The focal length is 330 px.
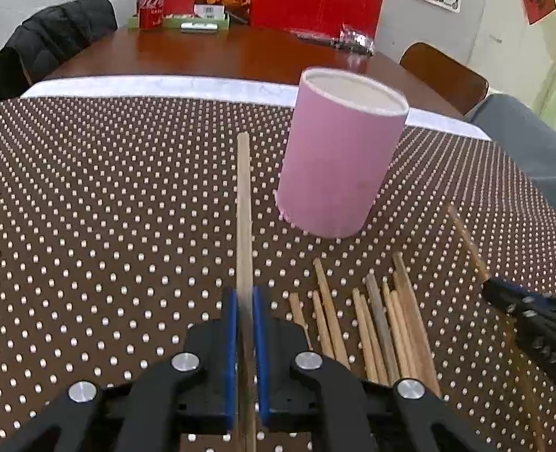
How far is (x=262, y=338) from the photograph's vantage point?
0.088 m

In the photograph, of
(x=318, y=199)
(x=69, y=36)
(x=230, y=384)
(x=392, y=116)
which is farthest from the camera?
(x=69, y=36)

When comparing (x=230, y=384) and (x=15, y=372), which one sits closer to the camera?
(x=230, y=384)

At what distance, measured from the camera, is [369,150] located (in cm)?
20.3

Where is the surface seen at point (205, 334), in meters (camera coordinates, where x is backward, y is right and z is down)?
(-0.089, -0.020, 0.031)

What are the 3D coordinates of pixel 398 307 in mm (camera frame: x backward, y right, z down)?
(-212, 83, 56)

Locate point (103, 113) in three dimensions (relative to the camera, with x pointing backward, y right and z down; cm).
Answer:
(-33.6, -20.4, -13.3)

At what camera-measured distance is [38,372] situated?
0.434 ft

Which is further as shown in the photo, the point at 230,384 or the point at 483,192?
the point at 483,192

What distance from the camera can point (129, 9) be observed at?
0.897 metres

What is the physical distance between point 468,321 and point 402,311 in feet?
0.215

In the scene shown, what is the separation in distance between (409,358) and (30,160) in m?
0.360

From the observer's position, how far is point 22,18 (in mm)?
788

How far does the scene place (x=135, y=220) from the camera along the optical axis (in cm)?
22.7

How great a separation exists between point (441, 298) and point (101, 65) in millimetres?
591

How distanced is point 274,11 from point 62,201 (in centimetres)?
90.5

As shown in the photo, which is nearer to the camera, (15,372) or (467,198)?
(15,372)

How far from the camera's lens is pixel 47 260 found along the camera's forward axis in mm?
182

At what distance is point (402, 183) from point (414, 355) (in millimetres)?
199

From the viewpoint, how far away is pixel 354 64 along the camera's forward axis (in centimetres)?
71.1

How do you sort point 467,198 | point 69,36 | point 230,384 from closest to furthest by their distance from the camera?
point 230,384 < point 467,198 < point 69,36

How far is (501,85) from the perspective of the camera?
138.5 centimetres

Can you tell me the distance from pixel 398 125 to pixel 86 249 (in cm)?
22.4
